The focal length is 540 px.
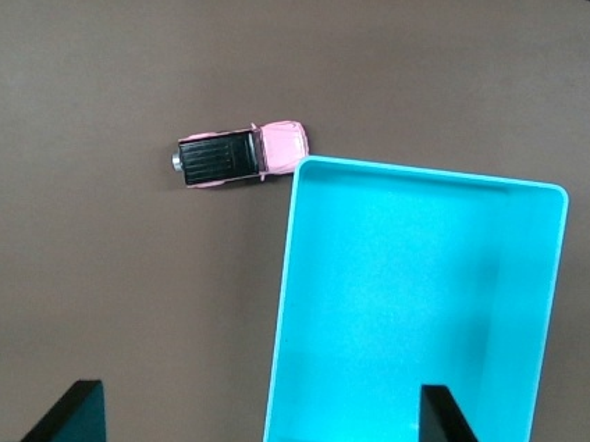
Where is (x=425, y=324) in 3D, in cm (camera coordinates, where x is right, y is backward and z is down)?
(13.6, -56.6, 10.8)

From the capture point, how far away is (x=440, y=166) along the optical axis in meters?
0.553

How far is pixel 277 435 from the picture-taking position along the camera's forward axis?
58.2cm

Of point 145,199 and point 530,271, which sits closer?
point 530,271

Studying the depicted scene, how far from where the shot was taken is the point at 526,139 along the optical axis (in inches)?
21.64

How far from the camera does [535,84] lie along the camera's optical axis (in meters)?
0.543

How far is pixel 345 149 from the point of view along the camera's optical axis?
55.2 centimetres

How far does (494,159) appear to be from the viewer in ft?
1.811

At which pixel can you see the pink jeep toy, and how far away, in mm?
(244, 153), 525 mm

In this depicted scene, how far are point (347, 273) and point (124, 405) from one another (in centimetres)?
27.7

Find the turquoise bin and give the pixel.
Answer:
(284, 323)

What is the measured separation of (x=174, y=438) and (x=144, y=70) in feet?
1.283

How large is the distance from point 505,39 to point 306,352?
1.257 feet

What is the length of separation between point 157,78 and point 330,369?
0.350 meters

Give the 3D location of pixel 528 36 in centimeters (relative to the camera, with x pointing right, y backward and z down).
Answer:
(23.8, -53.7, -18.9)

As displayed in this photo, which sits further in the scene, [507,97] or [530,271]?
[507,97]

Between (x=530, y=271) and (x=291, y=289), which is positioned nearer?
(x=530, y=271)

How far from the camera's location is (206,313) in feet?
1.879

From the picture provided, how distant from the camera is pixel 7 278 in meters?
0.568
